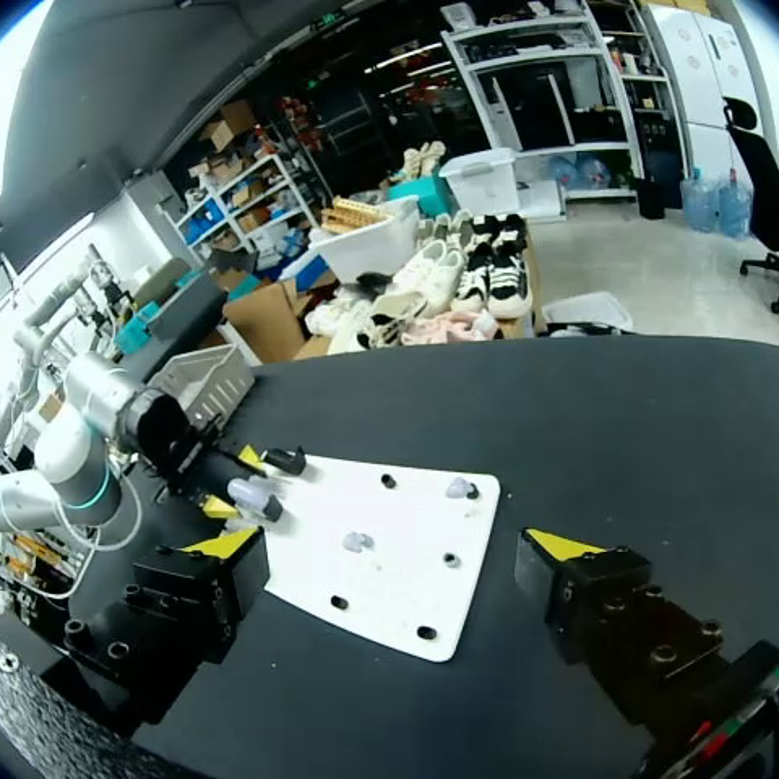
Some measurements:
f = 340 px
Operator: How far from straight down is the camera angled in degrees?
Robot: 51
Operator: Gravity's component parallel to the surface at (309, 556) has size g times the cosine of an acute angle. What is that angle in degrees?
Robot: 90
